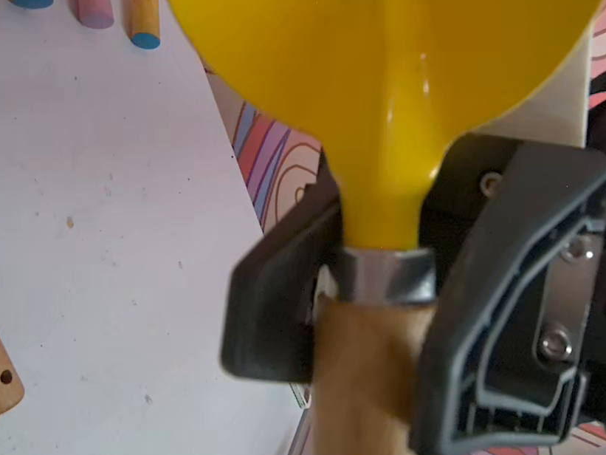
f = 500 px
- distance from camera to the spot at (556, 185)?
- 9.2 cm
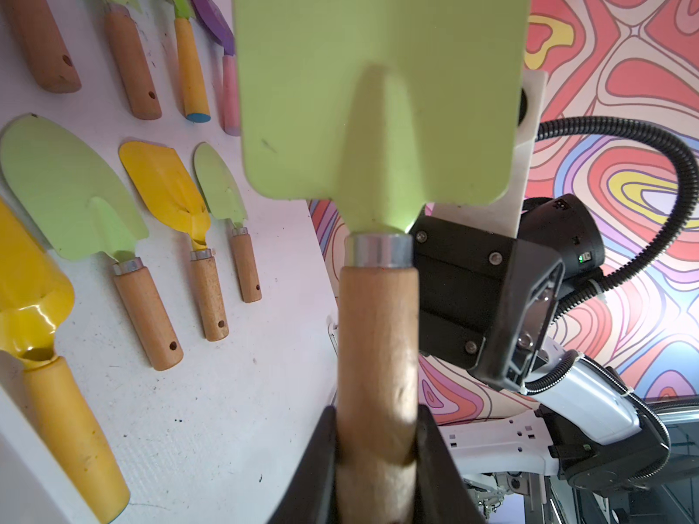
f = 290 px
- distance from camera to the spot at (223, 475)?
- 29.9 cm
